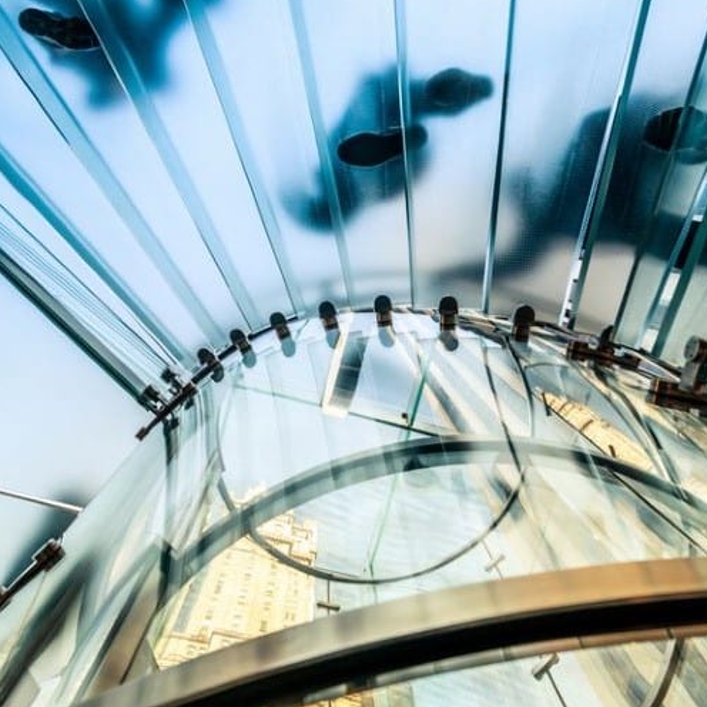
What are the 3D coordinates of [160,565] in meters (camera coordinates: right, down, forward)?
(-0.74, 0.80, 2.64)

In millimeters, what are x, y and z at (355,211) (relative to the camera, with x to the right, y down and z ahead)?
(8, -1026, 4997)

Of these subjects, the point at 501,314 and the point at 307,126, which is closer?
the point at 307,126

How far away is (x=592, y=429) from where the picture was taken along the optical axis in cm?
368

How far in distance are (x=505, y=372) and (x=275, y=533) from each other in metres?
2.07

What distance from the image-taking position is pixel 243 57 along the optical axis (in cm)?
403

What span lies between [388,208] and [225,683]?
4.06 meters

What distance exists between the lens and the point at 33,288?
17.8 ft

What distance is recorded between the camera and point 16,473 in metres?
6.90

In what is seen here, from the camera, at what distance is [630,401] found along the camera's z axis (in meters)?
3.79

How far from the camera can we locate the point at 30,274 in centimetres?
539

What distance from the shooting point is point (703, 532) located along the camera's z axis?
7.91 ft

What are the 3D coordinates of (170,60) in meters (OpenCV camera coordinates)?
(-1.11, -1.78, 4.02)

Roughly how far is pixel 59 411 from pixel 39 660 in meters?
4.73

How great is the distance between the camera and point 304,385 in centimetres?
483

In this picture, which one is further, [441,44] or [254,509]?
[441,44]

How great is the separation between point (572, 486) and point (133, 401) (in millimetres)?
4810

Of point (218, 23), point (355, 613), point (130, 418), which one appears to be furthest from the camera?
point (130, 418)

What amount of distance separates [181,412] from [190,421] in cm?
37

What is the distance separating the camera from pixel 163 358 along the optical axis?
19.6 ft

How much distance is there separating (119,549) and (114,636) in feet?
2.80

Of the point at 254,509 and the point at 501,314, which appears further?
the point at 501,314

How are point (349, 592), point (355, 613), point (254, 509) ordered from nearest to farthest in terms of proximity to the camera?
point (355, 613) < point (349, 592) < point (254, 509)
